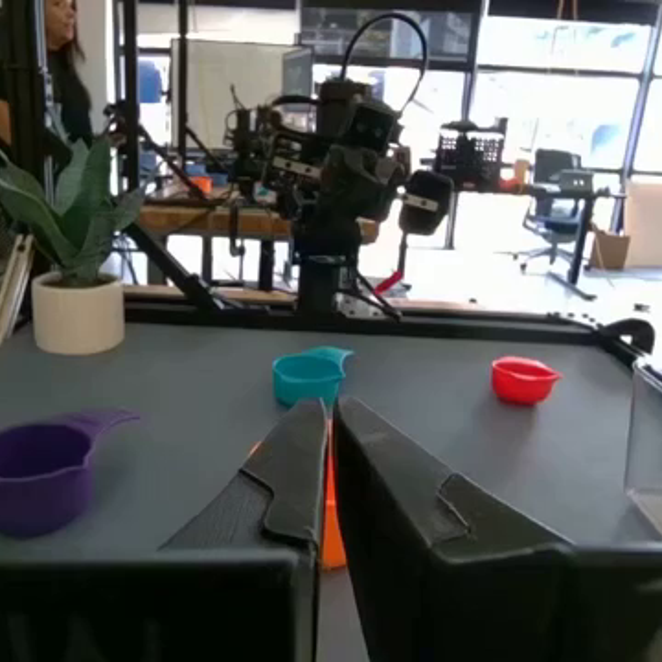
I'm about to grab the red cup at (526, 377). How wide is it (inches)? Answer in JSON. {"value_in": 2.1}
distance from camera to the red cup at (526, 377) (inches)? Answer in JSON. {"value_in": 22.3}
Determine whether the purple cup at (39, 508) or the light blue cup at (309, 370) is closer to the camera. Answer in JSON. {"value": "purple cup"}
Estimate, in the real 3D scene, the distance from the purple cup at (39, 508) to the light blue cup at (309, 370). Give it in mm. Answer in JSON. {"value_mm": 291}
